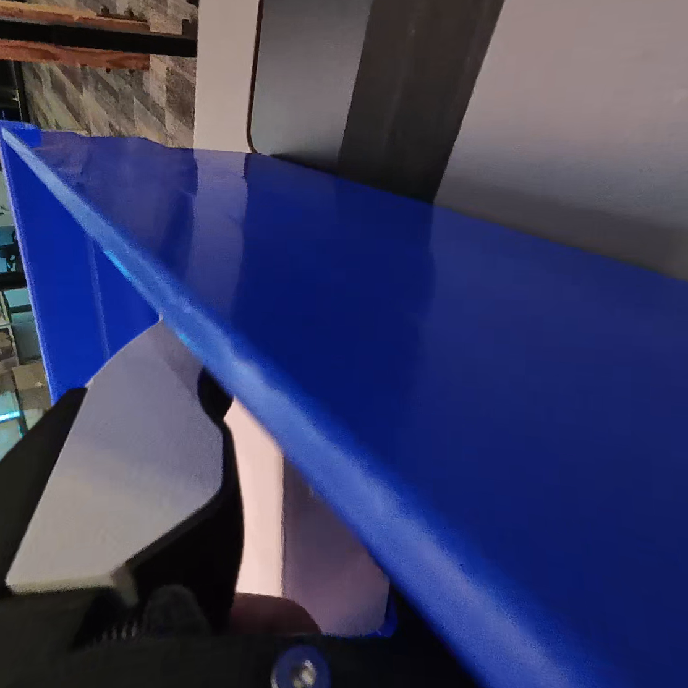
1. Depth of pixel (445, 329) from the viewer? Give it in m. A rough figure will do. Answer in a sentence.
The estimated depth of pixel (445, 329) from the camera is 0.07m.
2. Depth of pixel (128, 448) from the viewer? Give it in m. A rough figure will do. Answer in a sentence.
The estimated depth of pixel (128, 448) from the camera is 0.08m.
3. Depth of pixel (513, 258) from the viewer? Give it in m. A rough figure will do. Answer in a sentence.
The estimated depth of pixel (513, 258) from the camera is 0.10m.
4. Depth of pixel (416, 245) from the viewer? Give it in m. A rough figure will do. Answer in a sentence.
The estimated depth of pixel (416, 245) from the camera is 0.10m.
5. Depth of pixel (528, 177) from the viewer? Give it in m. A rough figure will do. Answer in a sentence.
The estimated depth of pixel (528, 177) from the camera is 0.12m.
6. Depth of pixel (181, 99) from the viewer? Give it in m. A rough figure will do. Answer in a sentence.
The estimated depth of pixel (181, 99) from the camera is 1.94m.
